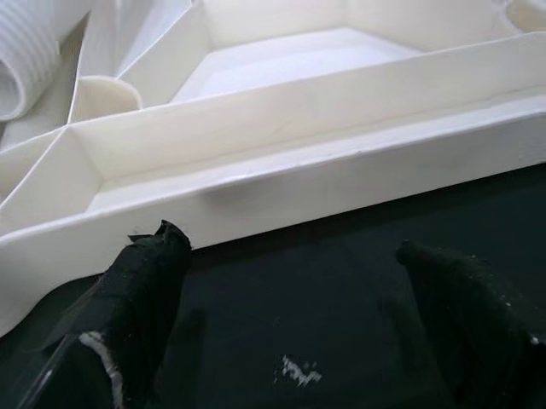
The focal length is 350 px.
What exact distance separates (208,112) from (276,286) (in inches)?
3.55

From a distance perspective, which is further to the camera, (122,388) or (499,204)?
(499,204)

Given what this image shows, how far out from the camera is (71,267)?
0.413ft

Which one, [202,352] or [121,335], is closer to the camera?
[121,335]

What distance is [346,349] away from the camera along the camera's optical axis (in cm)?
11.2

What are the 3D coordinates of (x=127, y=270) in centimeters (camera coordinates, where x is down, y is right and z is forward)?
(1.3, -3.1, 7.2)

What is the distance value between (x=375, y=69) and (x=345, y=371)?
0.14 meters

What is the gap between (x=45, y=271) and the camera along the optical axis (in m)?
0.12

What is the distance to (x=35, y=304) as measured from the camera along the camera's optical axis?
129 mm

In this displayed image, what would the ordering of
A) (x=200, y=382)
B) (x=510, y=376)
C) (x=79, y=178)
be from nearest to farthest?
1. (x=510, y=376)
2. (x=200, y=382)
3. (x=79, y=178)

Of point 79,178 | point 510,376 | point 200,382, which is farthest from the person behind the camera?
point 79,178

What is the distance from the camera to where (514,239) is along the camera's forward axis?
0.436 feet

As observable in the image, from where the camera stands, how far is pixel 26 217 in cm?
13.5

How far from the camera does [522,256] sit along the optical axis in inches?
5.04

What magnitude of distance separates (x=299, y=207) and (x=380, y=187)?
0.04 metres

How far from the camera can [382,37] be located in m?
0.28

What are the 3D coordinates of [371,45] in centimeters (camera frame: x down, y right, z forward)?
(-12.6, 7.5, 27.3)

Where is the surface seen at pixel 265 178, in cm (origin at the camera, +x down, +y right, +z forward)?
(-1.0, -0.4, 12.9)

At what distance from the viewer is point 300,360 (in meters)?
0.11

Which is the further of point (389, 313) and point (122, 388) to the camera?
point (389, 313)

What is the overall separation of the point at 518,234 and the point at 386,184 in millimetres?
53

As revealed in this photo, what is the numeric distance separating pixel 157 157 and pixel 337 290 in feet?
0.37

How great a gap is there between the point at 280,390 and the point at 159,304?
0.174ft
